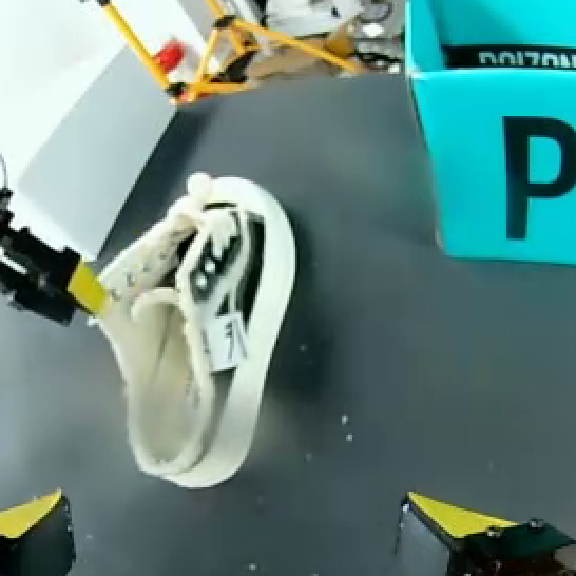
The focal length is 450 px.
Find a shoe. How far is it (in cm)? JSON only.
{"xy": [197, 321], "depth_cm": 28.4}
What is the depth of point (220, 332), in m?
0.290
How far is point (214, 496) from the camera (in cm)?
30.0
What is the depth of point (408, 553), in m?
0.103
